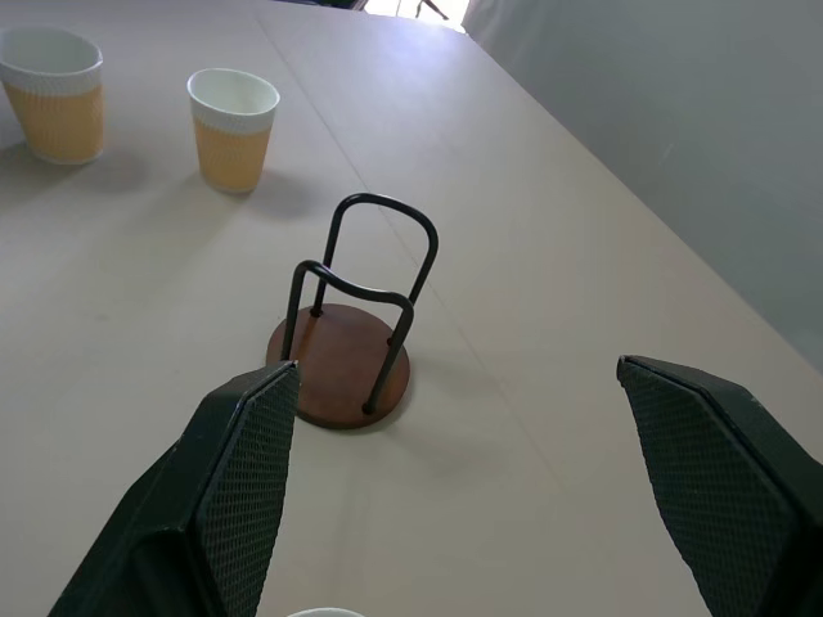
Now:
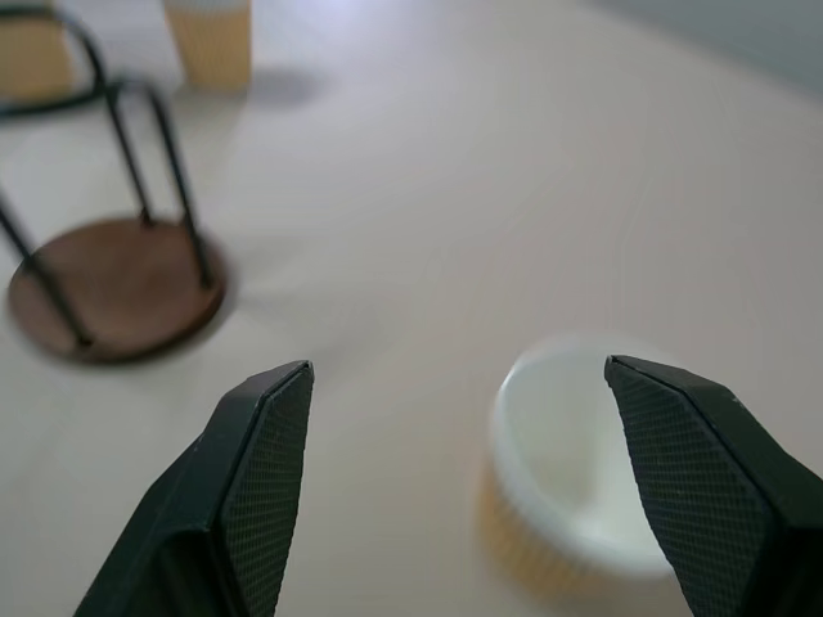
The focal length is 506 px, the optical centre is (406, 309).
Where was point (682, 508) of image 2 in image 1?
on the gripper
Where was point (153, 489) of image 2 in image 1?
on the gripper
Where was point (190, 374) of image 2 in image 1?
[81, 476]
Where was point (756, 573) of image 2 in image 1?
on the gripper
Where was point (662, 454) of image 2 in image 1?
on the gripper
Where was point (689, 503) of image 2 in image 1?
on the gripper
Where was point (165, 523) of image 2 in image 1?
on the gripper
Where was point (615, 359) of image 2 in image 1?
on the gripper
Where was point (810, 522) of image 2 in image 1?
on the gripper
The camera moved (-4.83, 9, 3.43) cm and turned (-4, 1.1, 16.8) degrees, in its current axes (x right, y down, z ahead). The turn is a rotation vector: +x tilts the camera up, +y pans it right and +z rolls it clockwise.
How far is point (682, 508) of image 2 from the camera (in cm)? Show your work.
In image 1: it moves with the camera, so can't triangulate
Depth by eye ≈ 7.7 cm
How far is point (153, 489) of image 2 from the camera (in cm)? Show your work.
In image 1: it moves with the camera, so can't triangulate
Depth by eye ≈ 6.4 cm
